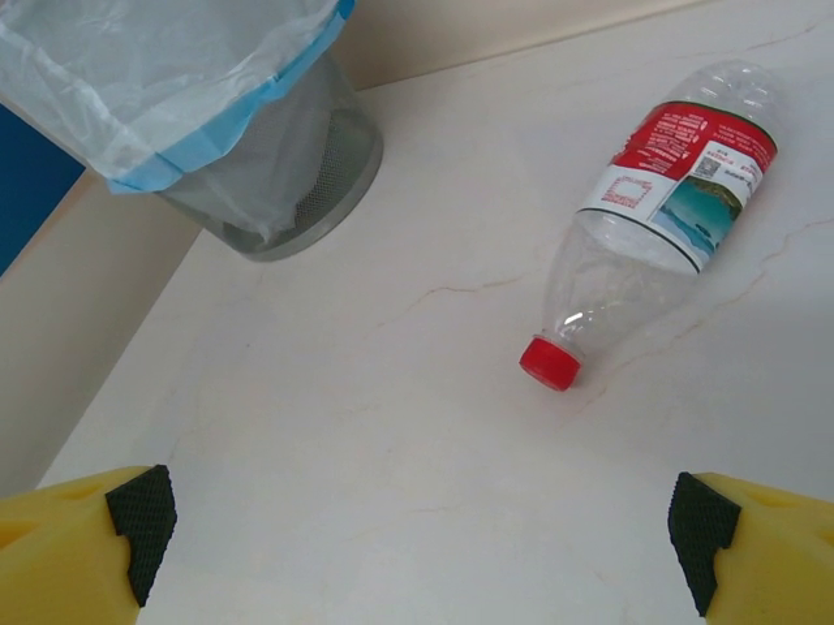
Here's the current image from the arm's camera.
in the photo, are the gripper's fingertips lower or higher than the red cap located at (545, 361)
In the photo, the gripper's fingertips appear lower than the red cap located at (545, 361).

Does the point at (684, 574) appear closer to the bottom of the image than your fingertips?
Yes.

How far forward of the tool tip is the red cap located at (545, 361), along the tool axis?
It's 6.8 in.

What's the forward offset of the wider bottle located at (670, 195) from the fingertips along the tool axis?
That'd be 8.5 in.

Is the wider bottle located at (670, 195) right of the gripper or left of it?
Right, judging by the image.

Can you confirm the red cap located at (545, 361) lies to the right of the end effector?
yes

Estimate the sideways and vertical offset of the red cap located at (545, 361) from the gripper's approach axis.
You'd move 2.7 in to the right and 3.1 in down.

